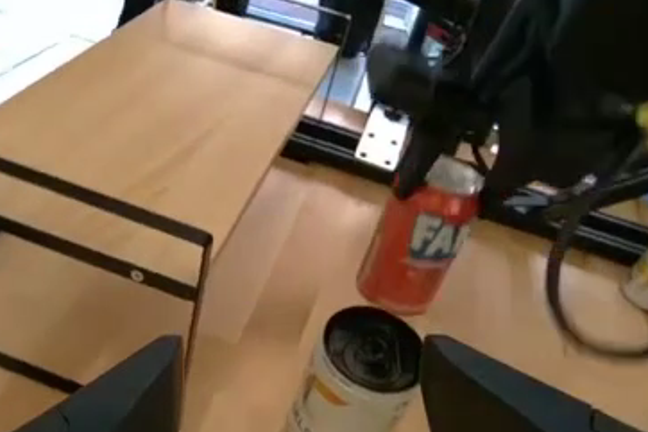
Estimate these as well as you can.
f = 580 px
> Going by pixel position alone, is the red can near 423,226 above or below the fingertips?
Above
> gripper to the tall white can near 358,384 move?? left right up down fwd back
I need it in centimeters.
Right: 4.2 cm, down: 9.4 cm, forward: 14.0 cm
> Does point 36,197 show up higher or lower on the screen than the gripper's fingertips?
Higher
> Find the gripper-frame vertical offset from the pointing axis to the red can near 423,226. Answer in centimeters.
Down: 6.9 cm
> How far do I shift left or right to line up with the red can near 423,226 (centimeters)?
Right: 11.8 cm
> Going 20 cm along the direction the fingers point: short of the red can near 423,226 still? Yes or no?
Yes
